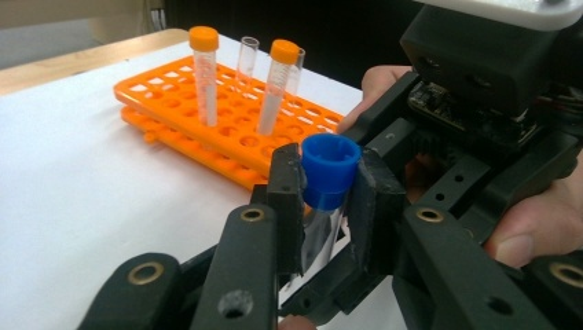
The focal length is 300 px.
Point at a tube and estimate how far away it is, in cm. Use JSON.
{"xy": [202, 35], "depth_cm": 21.5}
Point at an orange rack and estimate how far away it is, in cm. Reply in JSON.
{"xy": [157, 92], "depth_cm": 29.7}
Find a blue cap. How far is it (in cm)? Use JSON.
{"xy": [330, 151], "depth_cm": 10.9}
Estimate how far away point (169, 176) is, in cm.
28.1
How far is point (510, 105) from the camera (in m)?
0.106
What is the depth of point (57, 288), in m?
0.192
